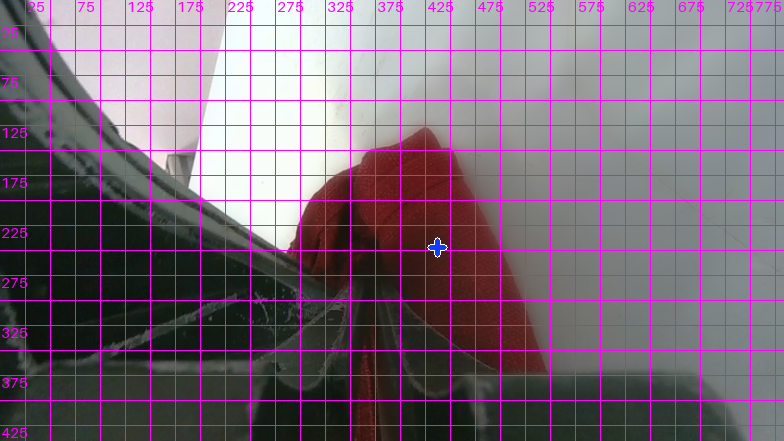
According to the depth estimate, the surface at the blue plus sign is 11.2 cm from the camera.
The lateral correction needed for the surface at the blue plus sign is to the right.
